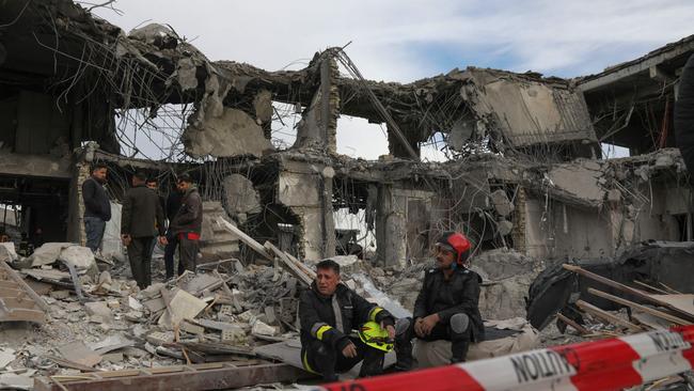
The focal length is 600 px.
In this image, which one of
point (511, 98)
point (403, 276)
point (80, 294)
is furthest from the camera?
point (511, 98)

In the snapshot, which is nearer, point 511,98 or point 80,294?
point 80,294

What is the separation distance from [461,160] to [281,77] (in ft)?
16.5

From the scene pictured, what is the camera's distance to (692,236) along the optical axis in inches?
606

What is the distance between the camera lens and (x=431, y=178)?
50.6 ft

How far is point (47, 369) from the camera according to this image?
201 inches

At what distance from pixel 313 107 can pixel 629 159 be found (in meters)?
8.07

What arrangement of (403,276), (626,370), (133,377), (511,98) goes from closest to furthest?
(626,370) < (133,377) < (403,276) < (511,98)

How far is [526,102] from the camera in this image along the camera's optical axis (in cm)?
1797

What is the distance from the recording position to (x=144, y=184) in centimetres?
820

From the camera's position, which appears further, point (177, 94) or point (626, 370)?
point (177, 94)

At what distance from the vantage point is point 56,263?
26.7 feet

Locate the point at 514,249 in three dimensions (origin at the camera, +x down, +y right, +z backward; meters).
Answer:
(1.37, 4.25, -15.34)

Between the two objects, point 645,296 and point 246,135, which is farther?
point 246,135

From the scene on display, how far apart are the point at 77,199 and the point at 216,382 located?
31.8ft

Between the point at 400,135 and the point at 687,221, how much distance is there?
7792 millimetres

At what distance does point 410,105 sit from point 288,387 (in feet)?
42.5

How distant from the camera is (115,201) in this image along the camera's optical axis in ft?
44.1

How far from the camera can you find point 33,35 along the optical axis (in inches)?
486

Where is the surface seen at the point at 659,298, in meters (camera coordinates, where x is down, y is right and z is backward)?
(0.80, 2.42, -4.68)

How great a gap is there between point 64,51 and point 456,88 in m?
10.1

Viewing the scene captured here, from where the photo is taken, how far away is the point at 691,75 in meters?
3.40

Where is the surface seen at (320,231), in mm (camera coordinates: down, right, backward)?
(840, -614, -14172)
